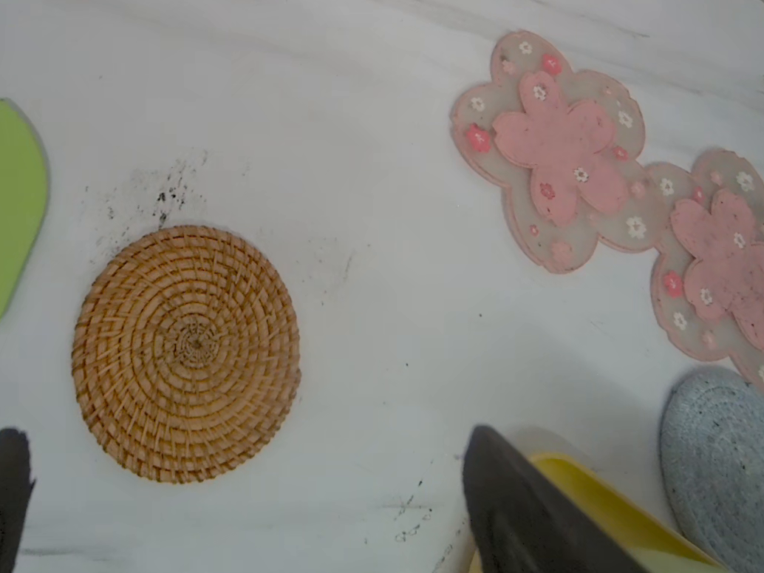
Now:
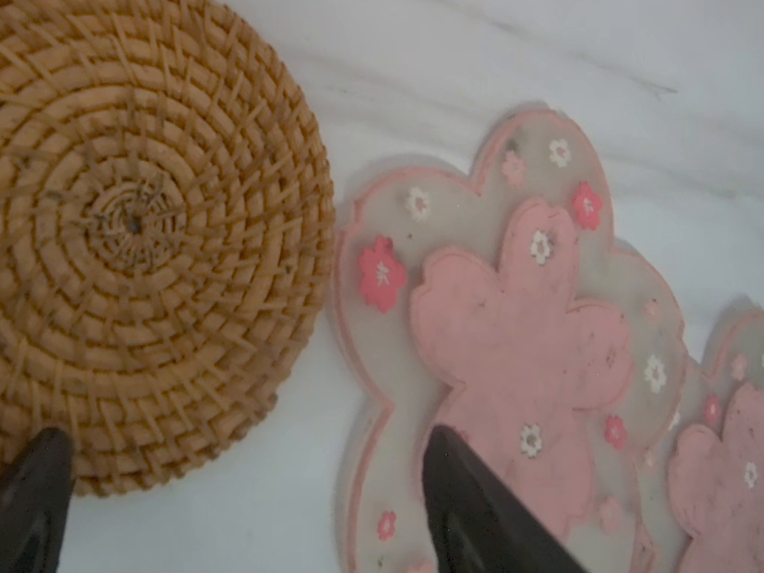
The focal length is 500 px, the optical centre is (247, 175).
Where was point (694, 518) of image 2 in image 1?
[694, 248]
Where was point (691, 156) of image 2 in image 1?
[664, 68]
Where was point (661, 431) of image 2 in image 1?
[662, 195]
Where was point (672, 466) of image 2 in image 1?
[673, 215]
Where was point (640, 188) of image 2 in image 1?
[629, 78]
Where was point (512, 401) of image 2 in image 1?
[562, 155]
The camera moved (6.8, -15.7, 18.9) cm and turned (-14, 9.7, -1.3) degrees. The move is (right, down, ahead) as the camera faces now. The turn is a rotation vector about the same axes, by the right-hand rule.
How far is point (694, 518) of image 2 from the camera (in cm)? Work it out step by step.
Same point in image 1: (694, 248)
Lens distortion: small, but non-square pixels can throw off triangulation
Depth by eye ≈ 18.8 cm
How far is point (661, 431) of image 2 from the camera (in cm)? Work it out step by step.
Same point in image 1: (662, 195)
Lens distortion: small, but non-square pixels can throw off triangulation
Depth by eye ≈ 18.4 cm
